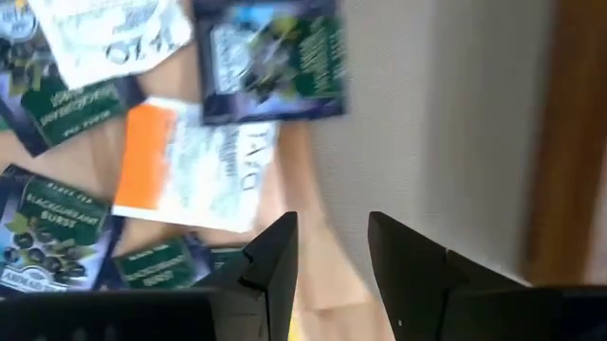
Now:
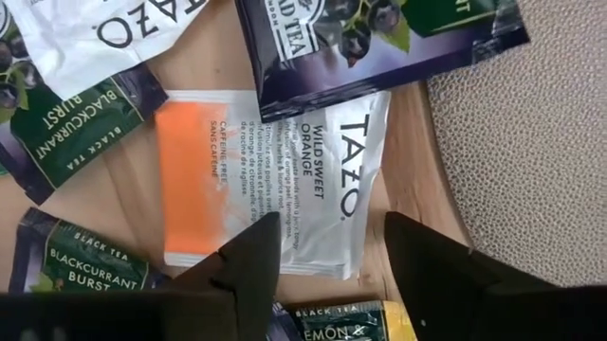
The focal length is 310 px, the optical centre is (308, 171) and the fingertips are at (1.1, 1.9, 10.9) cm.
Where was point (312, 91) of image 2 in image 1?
[234, 113]
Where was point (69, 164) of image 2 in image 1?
[65, 132]
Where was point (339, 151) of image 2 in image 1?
[244, 148]
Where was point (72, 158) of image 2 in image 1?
[67, 129]
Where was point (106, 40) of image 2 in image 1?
[111, 58]
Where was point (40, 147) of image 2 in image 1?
[44, 118]
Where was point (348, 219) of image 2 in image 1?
[247, 191]
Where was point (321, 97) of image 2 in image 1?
[238, 117]
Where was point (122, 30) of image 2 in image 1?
[122, 54]
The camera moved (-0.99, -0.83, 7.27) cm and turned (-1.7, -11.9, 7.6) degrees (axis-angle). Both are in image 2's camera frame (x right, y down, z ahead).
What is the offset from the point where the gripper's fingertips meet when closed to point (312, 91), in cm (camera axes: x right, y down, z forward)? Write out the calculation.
Match in image 1: (234, 113)
Lens distortion: small
Without the rotation = (234, 113) rotated by (1.7, 11.9, -7.6) degrees = (292, 111)
Shift in x = 292 - 312 = -20 px
Pixels from centre = 292 - 308 = -16 px
Depth = (focal length * move right - pixels from centre * move ahead) / shift = (310 * (-0.99) - (-16) * 7.27) / (-20) = (-306.9 - (-116.32)) / (-20) = -190.58 / (-20) = 9.5 cm
Right of the camera = (x - centre x) * depth / focal length = (312 - 308) * 9.5 / 310 = 0.1 cm
Down from the camera = (y - centre y) * depth / focal length = (91 - 171) * 9.5 / 310 = -2.5 cm
From the fingertips = (right, down, depth) - fingertips = (0.1, -2.5, 9.5) - (1.1, 1.9, 10.9) = (-1.0, -4.4, -1.4) cm
Between the fingers? no
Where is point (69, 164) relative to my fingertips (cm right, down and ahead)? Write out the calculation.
Match in image 1: (65, 132)
Lens distortion: small
Without the rotation = (65, 132) rotated by (1.7, 11.9, -7.6) degrees = (152, 153)
Shift in x = 152 - 69 = 83 px
Pixels from centre = 152 - 308 = -156 px
Depth = (focal length * move right - pixels from centre * move ahead) / shift = (310 * (-0.99) - (-156) * 7.27) / 83 = (-306.9 - (-1134.12)) / 83 = 827.22 / 83 = 10.0 cm
Right of the camera: about -7.9 cm
Down from the camera: about -0.2 cm
From the fingertips = (right, down, depth) - fingertips = (-7.9, -0.2, 10.0) - (1.1, 1.9, 10.9) = (-9.0, -2.1, -0.9) cm
Between the fingers? no
